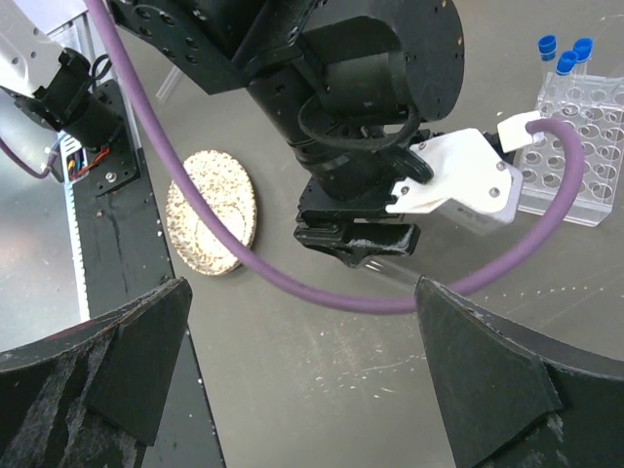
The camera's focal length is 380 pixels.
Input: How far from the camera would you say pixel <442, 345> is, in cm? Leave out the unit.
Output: 12.1
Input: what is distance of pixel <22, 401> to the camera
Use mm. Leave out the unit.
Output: 63
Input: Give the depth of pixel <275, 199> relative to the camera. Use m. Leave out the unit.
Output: 0.441
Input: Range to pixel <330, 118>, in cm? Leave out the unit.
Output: 21.5
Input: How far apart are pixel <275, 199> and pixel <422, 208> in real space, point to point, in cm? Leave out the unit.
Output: 23.7
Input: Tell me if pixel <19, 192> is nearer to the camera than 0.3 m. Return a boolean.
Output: False
